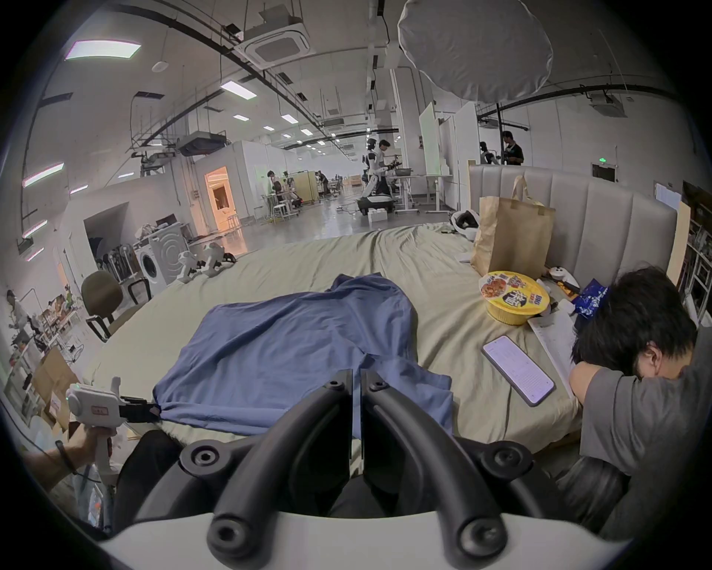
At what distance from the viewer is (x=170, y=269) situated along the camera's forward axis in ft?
6.491

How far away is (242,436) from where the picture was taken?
0.253 m

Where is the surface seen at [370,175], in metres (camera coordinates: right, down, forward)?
(0.278, -2.161, 3.793)

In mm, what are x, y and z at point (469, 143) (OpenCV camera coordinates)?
(1553, -1951, 2199)

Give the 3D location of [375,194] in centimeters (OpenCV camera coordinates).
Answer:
(40.6, -188.1, 408.1)

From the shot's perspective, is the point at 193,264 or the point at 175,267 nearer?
the point at 193,264

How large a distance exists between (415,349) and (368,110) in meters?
7.657

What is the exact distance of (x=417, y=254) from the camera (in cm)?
79.7

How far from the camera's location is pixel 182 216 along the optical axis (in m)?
5.382

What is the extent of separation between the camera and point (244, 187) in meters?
5.831

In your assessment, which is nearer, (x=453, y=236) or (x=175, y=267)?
(x=453, y=236)

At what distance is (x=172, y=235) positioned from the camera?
1992 mm

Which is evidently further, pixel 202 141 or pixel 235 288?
pixel 202 141

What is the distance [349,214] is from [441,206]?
6.579 ft

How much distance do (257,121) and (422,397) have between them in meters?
8.204

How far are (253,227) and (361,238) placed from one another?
5.413 m

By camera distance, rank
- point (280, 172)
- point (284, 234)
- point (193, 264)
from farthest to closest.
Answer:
point (280, 172), point (284, 234), point (193, 264)

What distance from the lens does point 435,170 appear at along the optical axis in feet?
11.469

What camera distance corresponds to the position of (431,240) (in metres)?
0.902

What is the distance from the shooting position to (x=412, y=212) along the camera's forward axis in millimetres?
3885

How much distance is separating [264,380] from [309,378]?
0.095 metres

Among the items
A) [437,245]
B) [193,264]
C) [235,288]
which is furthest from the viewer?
[193,264]

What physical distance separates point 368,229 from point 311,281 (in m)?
2.689
